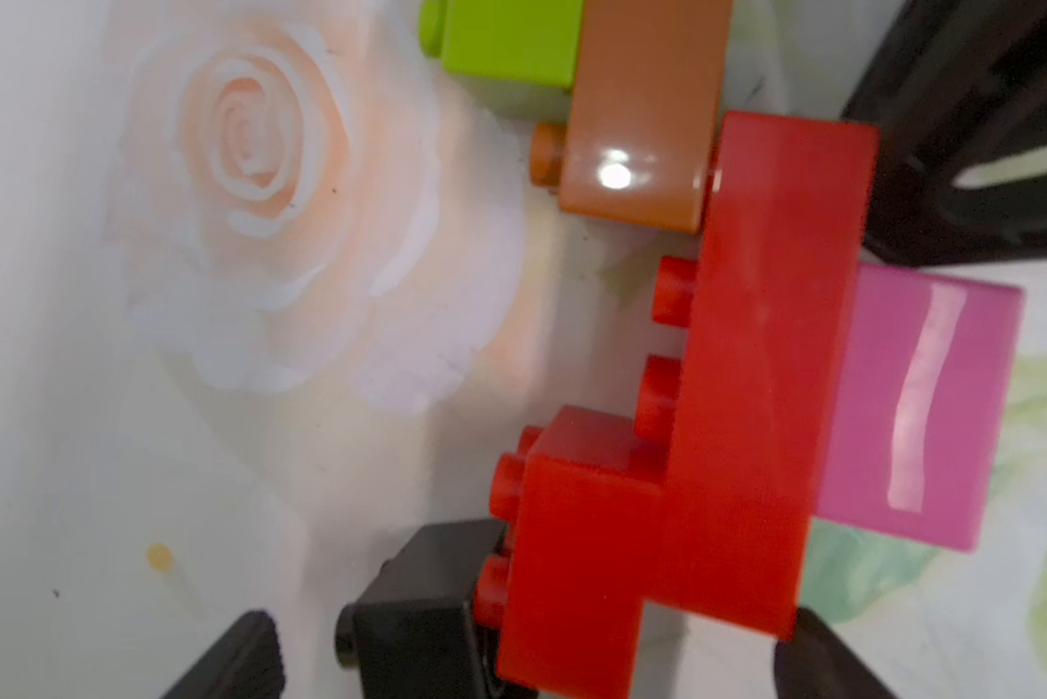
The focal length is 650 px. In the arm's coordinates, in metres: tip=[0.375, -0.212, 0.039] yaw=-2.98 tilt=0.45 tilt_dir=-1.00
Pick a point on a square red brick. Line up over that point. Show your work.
Square red brick: at (580, 574)
Where the gripper would land: (537, 640)
Gap right in the picture ≈ 0.006 m
Gap up in the picture ≈ 0.010 m
Picture right, in the arm's axes = (cos(yaw), sin(yaw)) = (cos(-2.98), sin(-2.98)) = (-0.987, -0.161)
Picture up, in the arm's axes = (-sin(yaw), cos(yaw)) = (0.161, -0.987)
Move = gap right * picture right + gap up * picture up = 0.006 * (-0.987, -0.161) + 0.010 * (0.161, -0.987) = (-0.004, -0.011) m
Target = tip + move = (0.375, -0.212) + (-0.004, -0.011) = (0.371, -0.223) m
Distance to move = sqrt((-0.004)^2 + (-0.011)^2) = 0.012 m
Lined up before the move (within 0.02 m)? 0.012 < 0.02, so yes
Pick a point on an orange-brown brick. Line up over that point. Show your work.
Orange-brown brick: at (638, 103)
Where the gripper would land: (537, 640)
Gap right in the picture ≈ 0.014 m
Gap up in the picture ≈ 0.074 m
Picture right, in the arm's axes = (cos(yaw), sin(yaw)) = (cos(-2.98), sin(-2.98)) = (-0.987, -0.161)
Picture up, in the arm's axes = (-sin(yaw), cos(yaw)) = (0.161, -0.987)
Move = gap right * picture right + gap up * picture up = 0.014 * (-0.987, -0.161) + 0.074 * (0.161, -0.987) = (-0.002, -0.075) m
Target = tip + move = (0.375, -0.212) + (-0.002, -0.075) = (0.373, -0.287) m
Distance to move = sqrt((-0.002)^2 + (-0.075)^2) = 0.075 m
Lined up before the move (within 0.02 m)? 0.075 >= 0.02, so no
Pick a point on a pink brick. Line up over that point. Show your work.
Pink brick: at (917, 403)
Where the gripper would land: (537, 640)
Gap right in the picture ≈ 0.051 m
Gap up in the picture ≈ 0.035 m
Picture right, in the arm's axes = (cos(yaw), sin(yaw)) = (cos(-2.98), sin(-2.98)) = (-0.987, -0.161)
Picture up, in the arm's axes = (-sin(yaw), cos(yaw)) = (0.161, -0.987)
Move = gap right * picture right + gap up * picture up = 0.051 * (-0.987, -0.161) + 0.035 * (0.161, -0.987) = (-0.045, -0.043) m
Target = tip + move = (0.375, -0.212) + (-0.045, -0.043) = (0.330, -0.255) m
Distance to move = sqrt((-0.045)^2 + (-0.043)^2) = 0.062 m
Lined up before the move (within 0.02 m)? 0.062 >= 0.02, so no
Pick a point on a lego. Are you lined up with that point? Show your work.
Lego: at (759, 374)
Where the gripper would land: (537, 640)
Gap right in the picture ≈ 0.031 m
Gap up in the picture ≈ 0.039 m
Picture right, in the arm's axes = (cos(yaw), sin(yaw)) = (cos(-2.98), sin(-2.98)) = (-0.987, -0.161)
Picture up, in the arm's axes = (-sin(yaw), cos(yaw)) = (0.161, -0.987)
Move = gap right * picture right + gap up * picture up = 0.031 * (-0.987, -0.161) + 0.039 * (0.161, -0.987) = (-0.024, -0.043) m
Target = tip + move = (0.375, -0.212) + (-0.024, -0.043) = (0.351, -0.255) m
Distance to move = sqrt((-0.024)^2 + (-0.043)^2) = 0.049 m
Lined up (within 0.02 m)? 0.049 >= 0.02, so no
